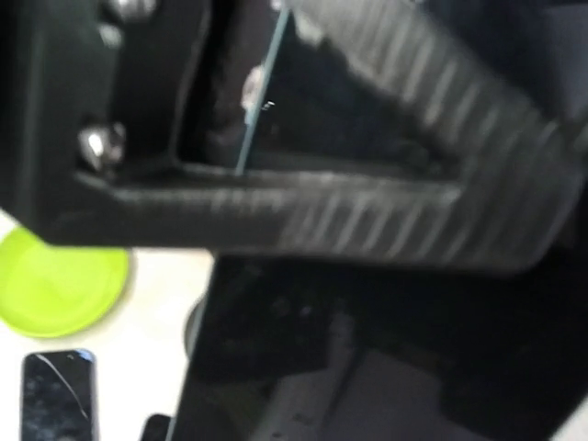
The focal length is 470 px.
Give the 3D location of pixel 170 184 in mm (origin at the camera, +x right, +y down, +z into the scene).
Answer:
(-17, -5, 65)

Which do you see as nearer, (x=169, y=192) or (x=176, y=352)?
(x=169, y=192)

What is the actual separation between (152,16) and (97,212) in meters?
0.028

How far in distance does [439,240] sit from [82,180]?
0.049 meters

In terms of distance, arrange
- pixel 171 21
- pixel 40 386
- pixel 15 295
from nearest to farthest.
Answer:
pixel 171 21
pixel 40 386
pixel 15 295

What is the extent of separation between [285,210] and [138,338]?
41.9 cm

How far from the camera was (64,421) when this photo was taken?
0.373 metres

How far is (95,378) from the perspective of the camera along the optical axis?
406mm

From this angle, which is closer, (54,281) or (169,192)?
(169,192)

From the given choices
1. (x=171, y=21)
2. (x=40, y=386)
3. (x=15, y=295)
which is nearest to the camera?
(x=171, y=21)

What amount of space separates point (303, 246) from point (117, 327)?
1.394 ft

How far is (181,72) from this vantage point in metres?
0.068

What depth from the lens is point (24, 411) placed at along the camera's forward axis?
14.62 inches

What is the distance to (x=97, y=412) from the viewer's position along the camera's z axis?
1.277 ft

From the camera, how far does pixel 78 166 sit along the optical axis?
0.062 meters

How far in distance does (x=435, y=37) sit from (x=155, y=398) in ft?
1.388

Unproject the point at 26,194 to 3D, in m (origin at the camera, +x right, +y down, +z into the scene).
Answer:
(-0.037, -0.004, 0.061)

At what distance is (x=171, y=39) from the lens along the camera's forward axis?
63 millimetres

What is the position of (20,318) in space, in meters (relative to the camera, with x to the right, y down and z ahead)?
(-0.263, 0.095, 0.416)

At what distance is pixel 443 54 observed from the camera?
51 millimetres

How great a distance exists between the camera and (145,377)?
416 mm

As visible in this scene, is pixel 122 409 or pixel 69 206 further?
pixel 122 409

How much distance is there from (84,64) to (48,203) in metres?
0.020
